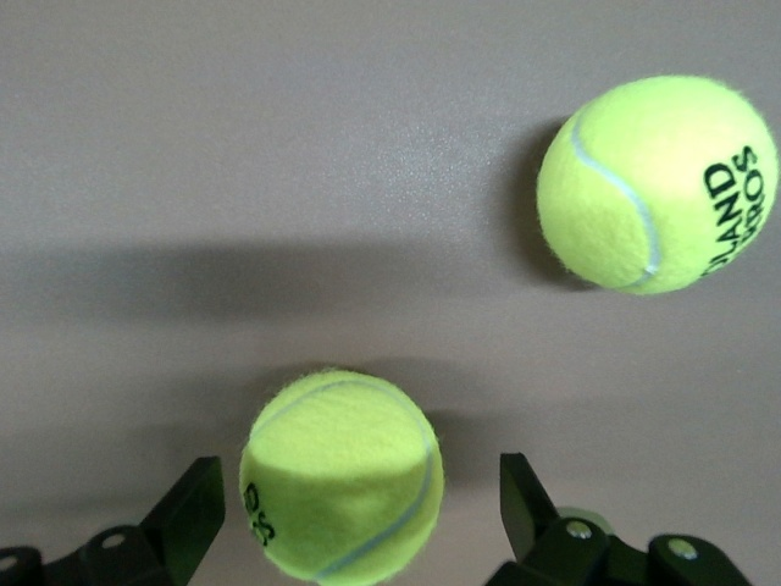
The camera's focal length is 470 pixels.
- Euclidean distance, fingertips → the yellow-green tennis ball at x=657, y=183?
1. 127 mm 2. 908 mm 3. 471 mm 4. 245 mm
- 1
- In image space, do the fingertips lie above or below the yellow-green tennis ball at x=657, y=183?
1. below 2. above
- 1
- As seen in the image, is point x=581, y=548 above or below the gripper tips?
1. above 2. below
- 2
